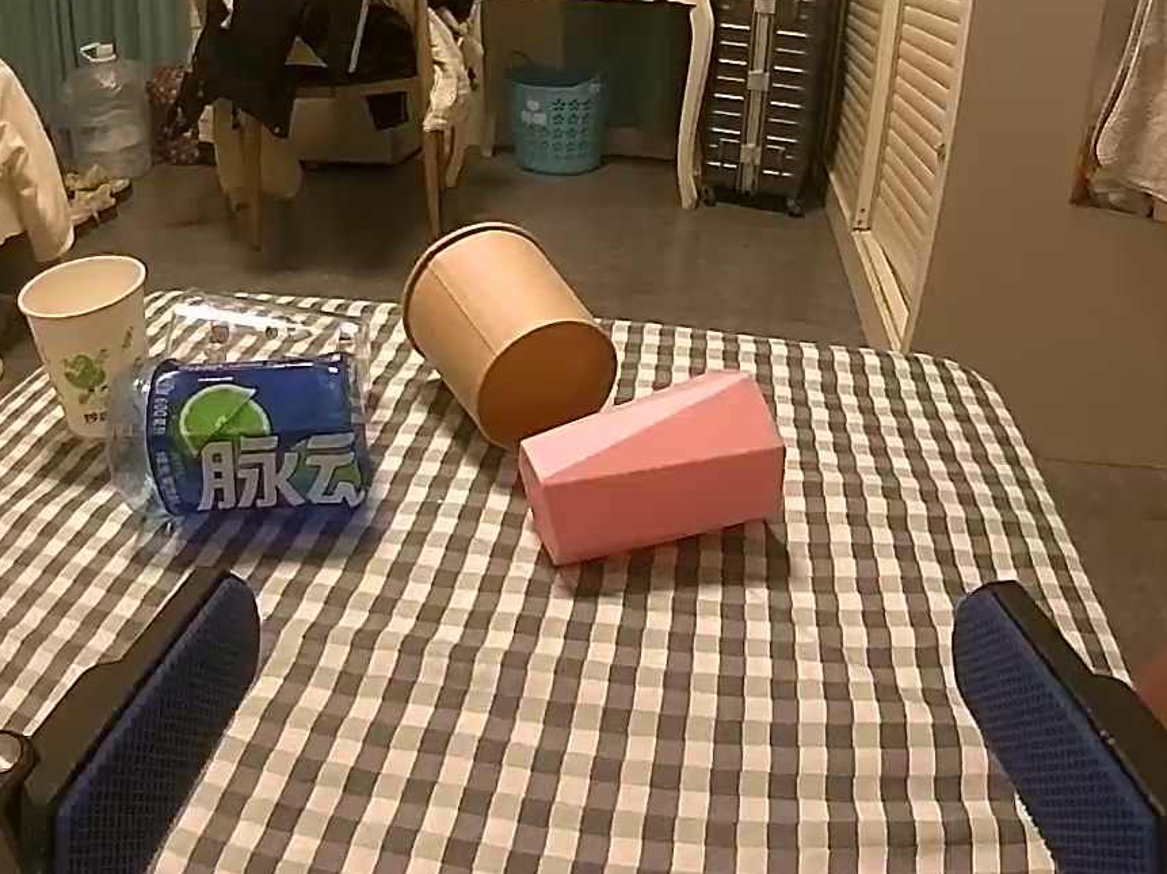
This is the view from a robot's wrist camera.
Operator: In the camera view, which way is the blue-labelled plastic bottle at x=243, y=453 from the brown paper cup at x=507, y=332: left or right? Format: JSON
Robot: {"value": "left"}
Operator: Which way along the image's horizontal axis does the blue-labelled plastic bottle at x=243, y=453 need to go to meet the pink faceted cup at x=653, y=468? Reply with left or right. Format: JSON
Robot: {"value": "right"}
Operator: On screen, must the brown paper cup at x=507, y=332 move down or up to reach the pink faceted cup at x=653, y=468? Format: JSON
Robot: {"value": "down"}
Operator: From this view, does the pink faceted cup at x=653, y=468 appear wider than 0.04m? Format: JSON
Robot: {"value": true}
